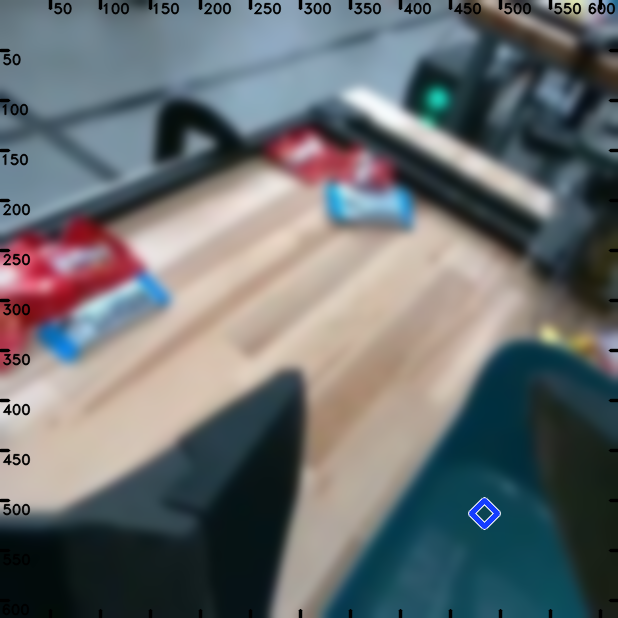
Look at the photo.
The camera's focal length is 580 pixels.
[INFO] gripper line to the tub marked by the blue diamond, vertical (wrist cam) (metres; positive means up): -0.221
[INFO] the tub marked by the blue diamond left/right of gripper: right
